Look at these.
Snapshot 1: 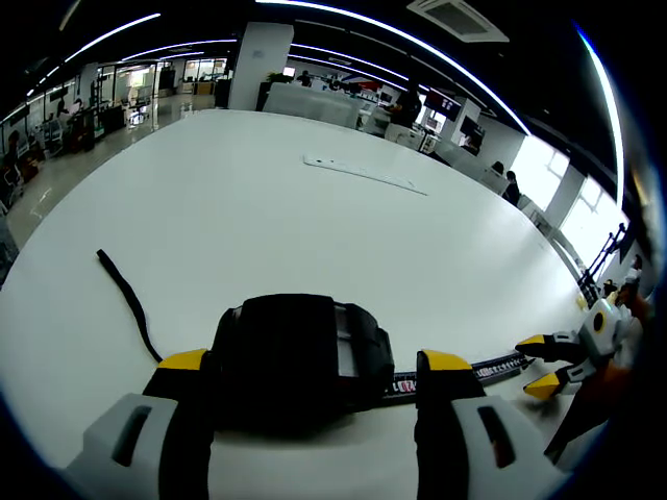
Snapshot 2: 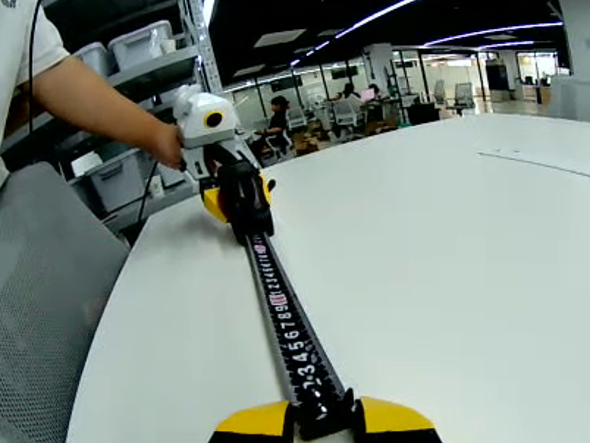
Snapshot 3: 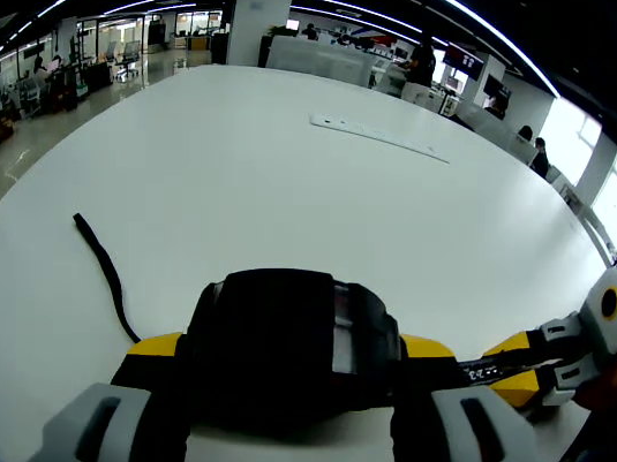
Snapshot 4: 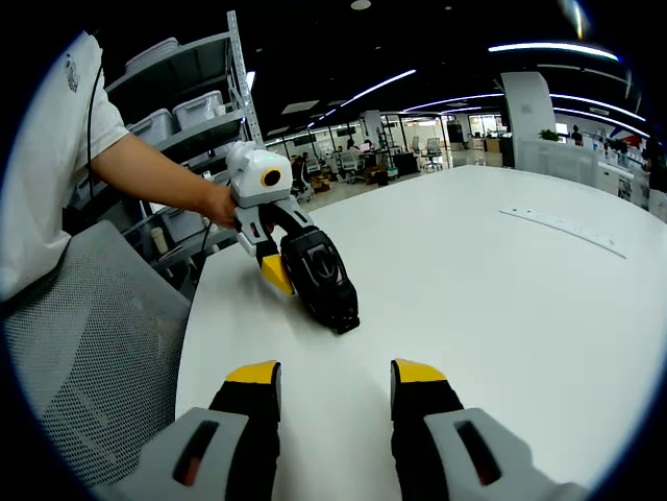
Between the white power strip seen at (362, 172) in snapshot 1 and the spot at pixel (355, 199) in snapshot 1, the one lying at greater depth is the white power strip seen at (362, 172) in snapshot 1.
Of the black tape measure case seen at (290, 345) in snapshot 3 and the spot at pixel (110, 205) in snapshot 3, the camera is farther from the spot at pixel (110, 205) in snapshot 3.
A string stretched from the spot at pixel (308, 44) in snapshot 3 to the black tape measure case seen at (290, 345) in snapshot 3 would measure 43.2 in.
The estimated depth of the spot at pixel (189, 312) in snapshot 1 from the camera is 5.5 in.
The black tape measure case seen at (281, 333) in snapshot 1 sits 2.7 in from the camera.
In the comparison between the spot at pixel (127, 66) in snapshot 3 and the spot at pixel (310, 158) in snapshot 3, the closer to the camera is the spot at pixel (310, 158) in snapshot 3.
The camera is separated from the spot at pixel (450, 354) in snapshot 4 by 5.6 in.
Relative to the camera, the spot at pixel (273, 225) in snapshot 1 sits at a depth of 9.4 in.
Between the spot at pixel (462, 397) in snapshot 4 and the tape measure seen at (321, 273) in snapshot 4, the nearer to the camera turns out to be the spot at pixel (462, 397) in snapshot 4.
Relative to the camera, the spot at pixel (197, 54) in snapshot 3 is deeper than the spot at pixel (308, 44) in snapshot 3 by 117.9 in.
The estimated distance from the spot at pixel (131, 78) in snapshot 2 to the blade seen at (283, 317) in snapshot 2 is 46.8 in.
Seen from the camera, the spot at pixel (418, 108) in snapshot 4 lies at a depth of 187.8 in.
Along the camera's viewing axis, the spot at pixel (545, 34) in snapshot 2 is 141.4 in out.
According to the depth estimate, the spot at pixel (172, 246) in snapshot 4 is 40.3 in from the camera.
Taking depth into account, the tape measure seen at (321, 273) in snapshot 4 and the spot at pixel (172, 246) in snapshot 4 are 49.7 in apart.
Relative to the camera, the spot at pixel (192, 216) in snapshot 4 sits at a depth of 41.6 in.
